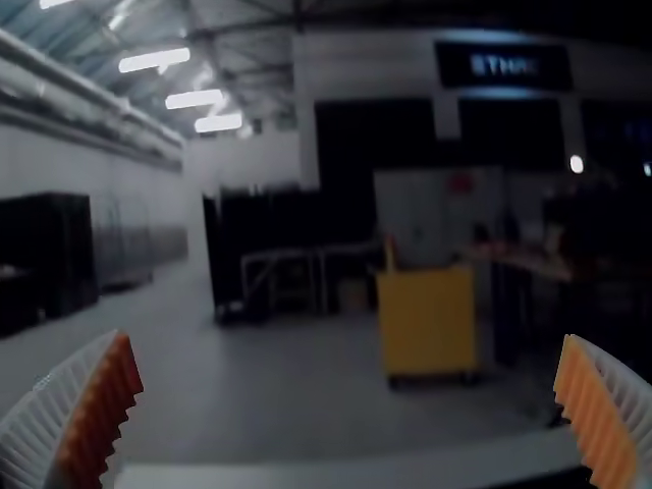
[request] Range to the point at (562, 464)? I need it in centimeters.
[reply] About 102.1 cm
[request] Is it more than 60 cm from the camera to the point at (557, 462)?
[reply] Yes
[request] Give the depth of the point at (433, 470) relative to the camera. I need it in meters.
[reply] About 1.097 m
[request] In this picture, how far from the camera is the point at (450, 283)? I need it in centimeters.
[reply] About 403.9 cm
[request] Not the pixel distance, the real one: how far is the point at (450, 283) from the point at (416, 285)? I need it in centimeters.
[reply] About 25.4 cm
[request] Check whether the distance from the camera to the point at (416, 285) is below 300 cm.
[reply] No
